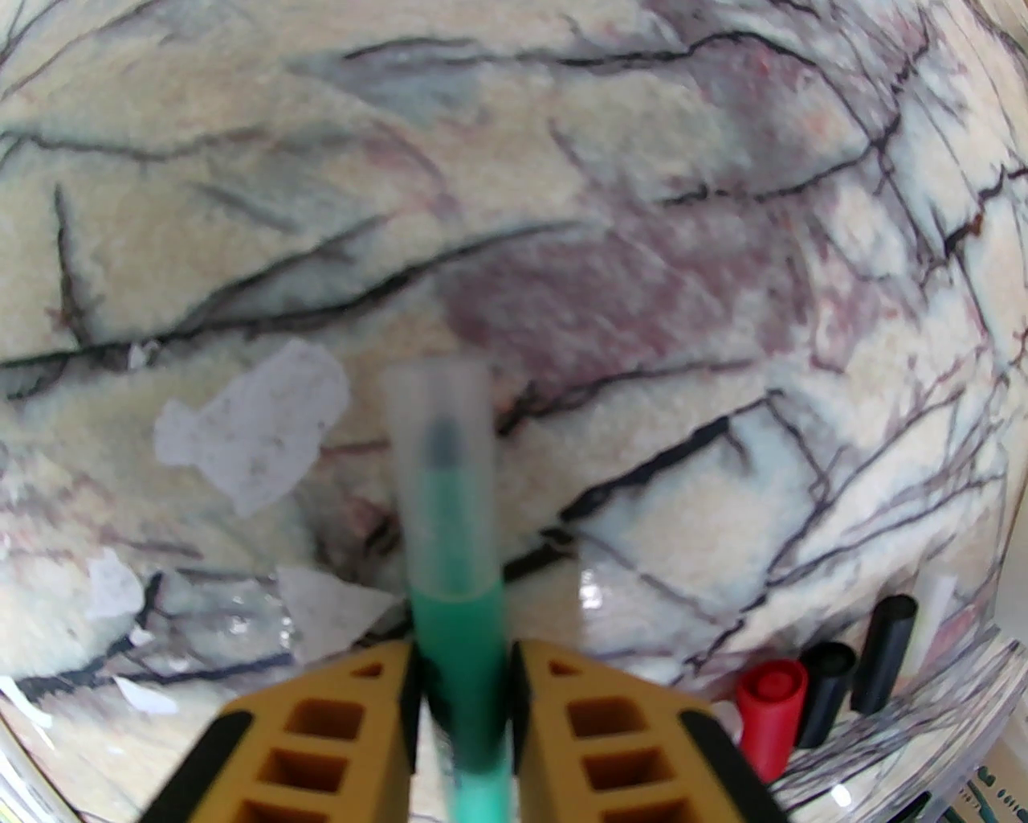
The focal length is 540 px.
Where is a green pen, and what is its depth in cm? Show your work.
Location: (457, 643)
Endpoints: (408, 597), (503, 587)
Size in pixels = √((503 − 408)² + (597 − 587)²) = 96 px
Actual size ≈ 1.5 cm
Distance from the camera = focal length × actual size / size in pixels = 540 × 1.5 / 96 = 8.4 cm
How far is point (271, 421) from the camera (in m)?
0.082
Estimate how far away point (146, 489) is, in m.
0.082
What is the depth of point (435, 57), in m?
0.076
